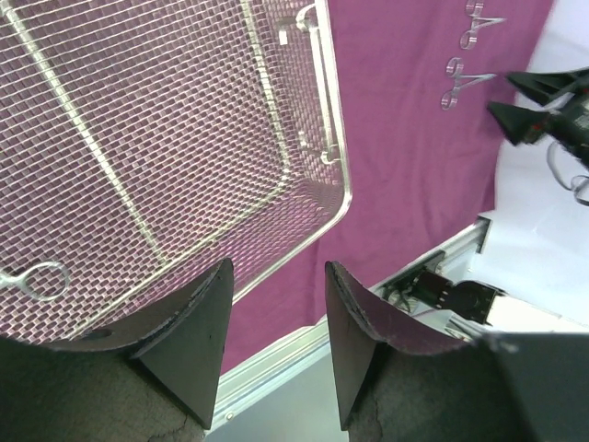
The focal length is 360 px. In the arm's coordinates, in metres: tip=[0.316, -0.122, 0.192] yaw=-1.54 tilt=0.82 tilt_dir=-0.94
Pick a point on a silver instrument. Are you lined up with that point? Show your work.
Silver instrument: at (21, 281)
Spot straight below the gripper: (132, 169)
Error right in the picture ≈ -0.087 m
Error up in the picture ≈ -0.060 m
Picture right, in the arm's axes = (cos(yaw), sin(yaw)) = (cos(-1.54), sin(-1.54)) = (0.031, -1.000)
Picture up, in the arm's axes = (-sin(yaw), cos(yaw)) = (1.000, 0.031)
Move = error right * picture right + error up * picture up = -0.087 * (0.031, -1.000) + (-0.060) * (1.000, 0.031) = (-0.063, 0.085) m
Goal = tip + move = (0.316, -0.122) + (-0.063, 0.085) = (0.253, -0.037) m
Distance to move = sqrt((-0.063)^2 + 0.085^2) = 0.106 m
Lined up (within 0.02 m)? 0.106 >= 0.02, so no
